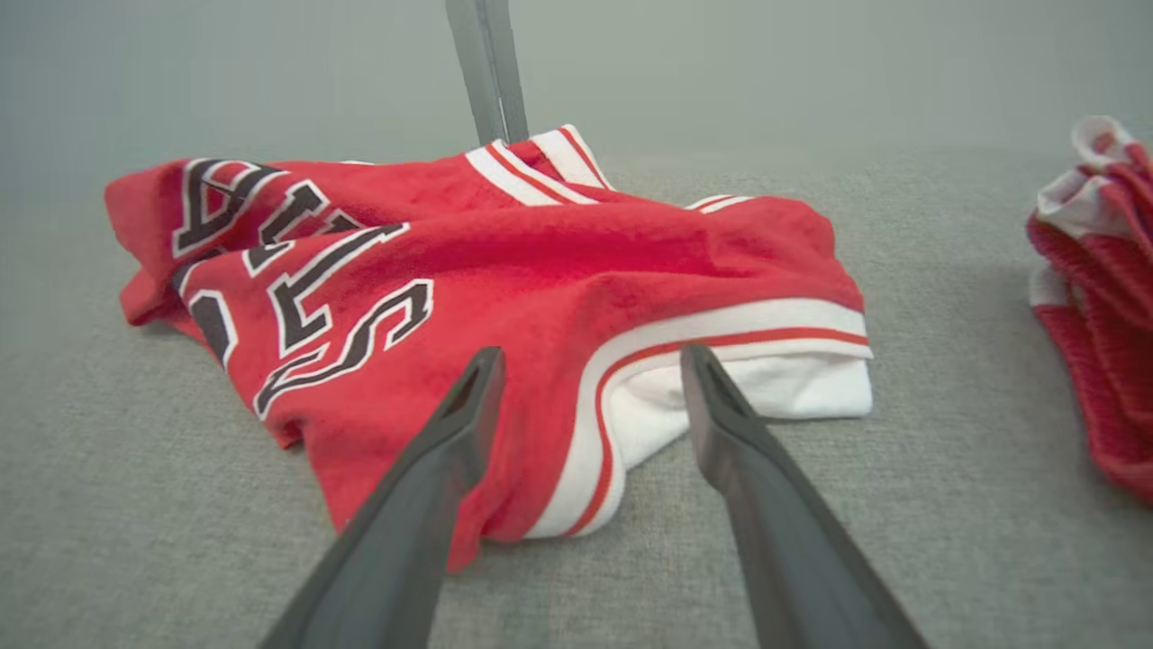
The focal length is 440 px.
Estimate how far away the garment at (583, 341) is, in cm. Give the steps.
True span ≈ 22.7 cm
Edge pixels: (227, 373), (862, 317)
Apparent span = sqrt((862 - 227)^2 + (373 - 317)^2) = 637 px
Depth = focal length * true span / apparent span = 440 * 22.7 / 637 = 15.7 cm
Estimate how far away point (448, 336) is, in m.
0.145
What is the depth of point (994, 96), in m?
0.545
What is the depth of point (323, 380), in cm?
14.6
